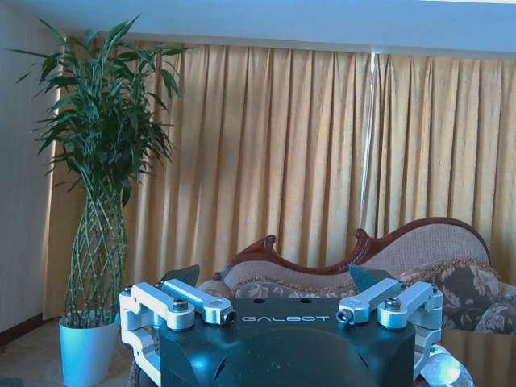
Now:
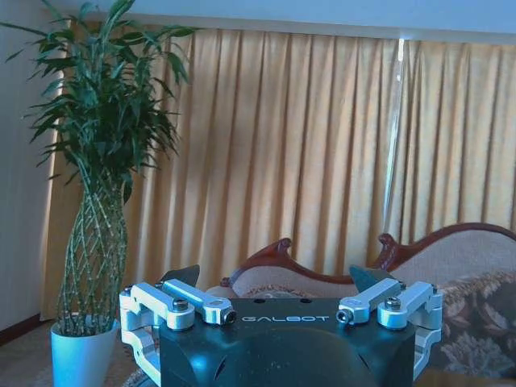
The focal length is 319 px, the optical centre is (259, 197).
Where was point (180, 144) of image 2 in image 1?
[173, 152]
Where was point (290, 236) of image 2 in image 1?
[276, 233]
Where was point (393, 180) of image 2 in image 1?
[368, 181]
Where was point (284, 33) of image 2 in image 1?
[266, 48]
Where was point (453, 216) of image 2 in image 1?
[422, 212]
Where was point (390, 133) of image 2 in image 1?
[365, 138]
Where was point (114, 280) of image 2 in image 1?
[116, 277]
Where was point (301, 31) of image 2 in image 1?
[283, 46]
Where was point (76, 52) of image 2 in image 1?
[78, 72]
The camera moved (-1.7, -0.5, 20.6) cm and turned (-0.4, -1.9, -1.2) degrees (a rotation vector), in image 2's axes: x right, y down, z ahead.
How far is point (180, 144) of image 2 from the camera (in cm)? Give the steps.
In image 1: (173, 152)
Lens distortion: small
Corrected for the turn = (173, 152) rotated by (0.4, 1.9, 1.2) degrees = (185, 148)
Parallax in x = 185 - 180 = 5 px, too small to triangulate
Estimated depth ≈ 237.8 cm
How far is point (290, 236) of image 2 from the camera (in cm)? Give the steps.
In image 1: (276, 233)
Lens distortion: small
Corrected for the turn = (276, 233) rotated by (0.4, 1.9, 1.2) degrees = (286, 231)
Parallax in y = 231 - 236 = -5 px, too small to triangulate
Estimated depth ≈ 231.4 cm
